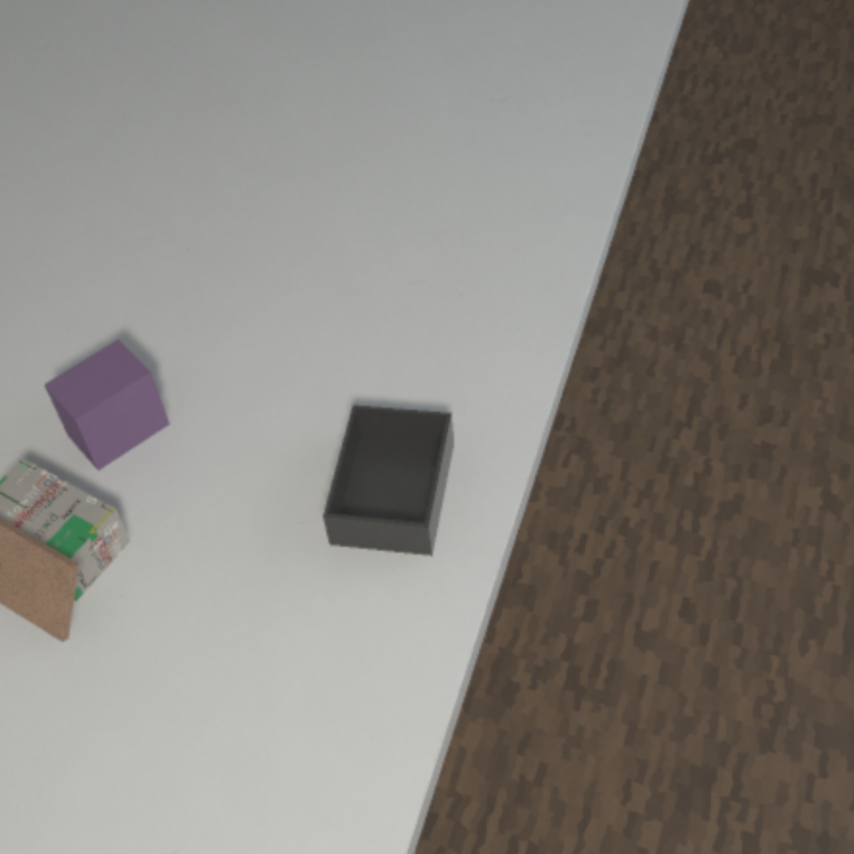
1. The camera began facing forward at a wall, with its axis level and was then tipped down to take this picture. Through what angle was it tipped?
51 degrees
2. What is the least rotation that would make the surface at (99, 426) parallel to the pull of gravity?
0 degrees
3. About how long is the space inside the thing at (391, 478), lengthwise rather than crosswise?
113 mm
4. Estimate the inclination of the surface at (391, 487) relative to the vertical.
90 degrees
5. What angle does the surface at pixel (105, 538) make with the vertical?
1 degree
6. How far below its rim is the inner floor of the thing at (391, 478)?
38 mm
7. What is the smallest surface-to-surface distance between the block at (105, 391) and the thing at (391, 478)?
178 mm
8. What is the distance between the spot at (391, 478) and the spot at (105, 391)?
262 mm
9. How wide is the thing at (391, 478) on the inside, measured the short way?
81 mm
